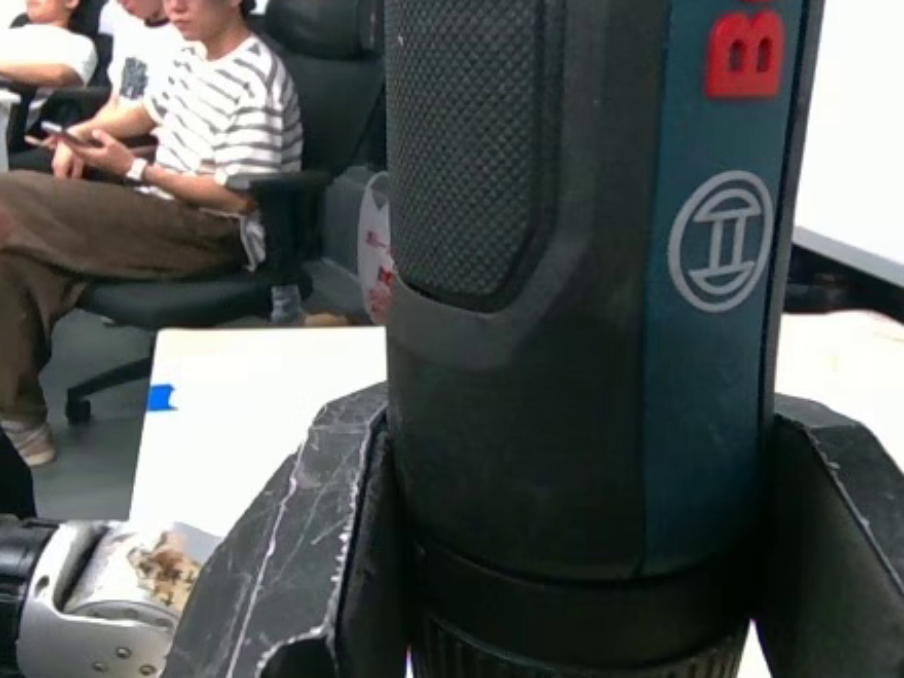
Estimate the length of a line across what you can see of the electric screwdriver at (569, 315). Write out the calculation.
Actual size ≈ 3.3 cm
Edge pixels: (391, 315), (777, 315)
Size in the image = 777 − 391 = 386 px
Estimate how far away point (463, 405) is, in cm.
6.7
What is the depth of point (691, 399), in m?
0.066
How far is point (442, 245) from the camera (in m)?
0.065
